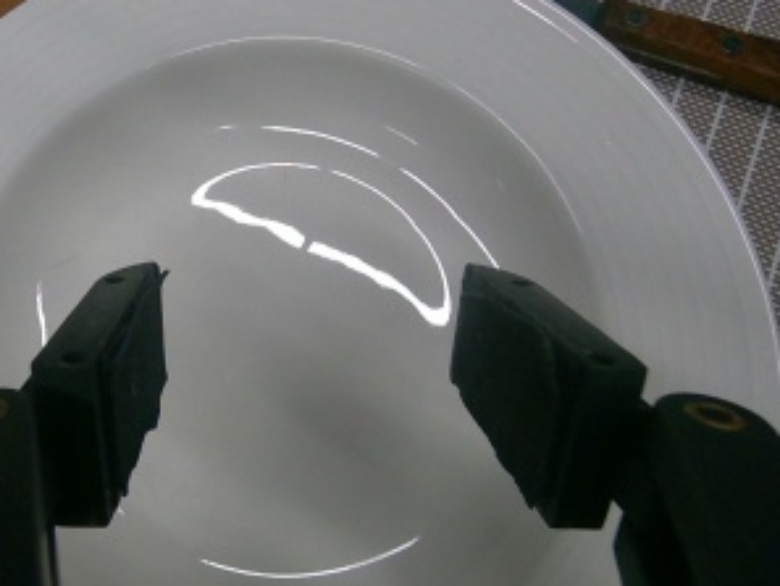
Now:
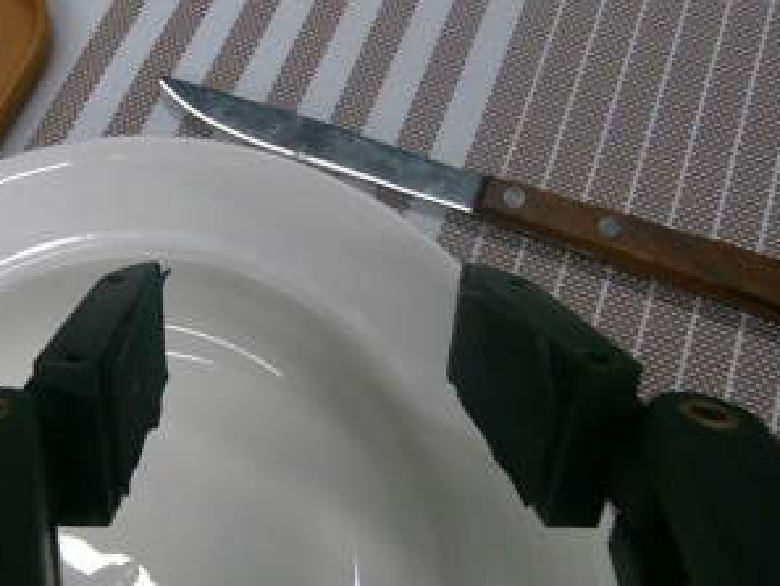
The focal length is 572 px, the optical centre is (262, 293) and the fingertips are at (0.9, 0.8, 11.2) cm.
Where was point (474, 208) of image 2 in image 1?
[596, 26]
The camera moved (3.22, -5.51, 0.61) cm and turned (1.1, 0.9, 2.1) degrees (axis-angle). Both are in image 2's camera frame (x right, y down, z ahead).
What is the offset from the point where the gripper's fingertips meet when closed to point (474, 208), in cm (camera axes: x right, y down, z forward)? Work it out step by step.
In image 1: (596, 26)
Lens distortion: small
Without the rotation = (596, 26) rotated by (-1.1, -0.9, -2.1) degrees = (572, 30)
Shift in y = 30 - 208 = -178 px
Pixels from centre = 30 - 293 = -263 px
Depth = (focal length * move down - pixels from centre * move ahead) / shift = (572 * (-5.51) - (-263) * 0.61) / (-178) = (-3151.72 - (-160.43)) / (-178) = -2991.29 / (-178) = 16.8 cm
Right of the camera = (x - centre x) * depth / focal length = (474 - 262) * 16.8 / 572 = 6.2 cm
Down from the camera = (y - centre y) * depth / focal length = (208 - 293) * 16.8 / 572 = -2.5 cm
Offset = (right, down, depth) - fingertips = (6.2, -2.5, 16.8) - (0.9, 0.8, 11.2) = (5.3, -3.3, 5.6) cm
Would closing now pinch that exact spot? no
